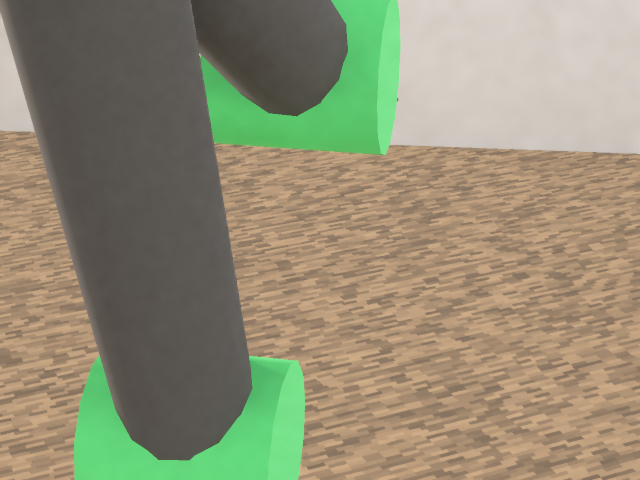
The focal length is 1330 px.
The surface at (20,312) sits 2.91 m from the camera.
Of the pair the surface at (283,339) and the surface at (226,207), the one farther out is the surface at (226,207).
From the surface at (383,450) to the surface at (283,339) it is 0.45 m.
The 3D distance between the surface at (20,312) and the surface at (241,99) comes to 2.36 m.
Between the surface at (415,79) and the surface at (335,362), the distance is 1.23 m.
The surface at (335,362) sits 2.72 m from the camera.
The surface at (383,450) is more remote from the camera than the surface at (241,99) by 1.79 m.
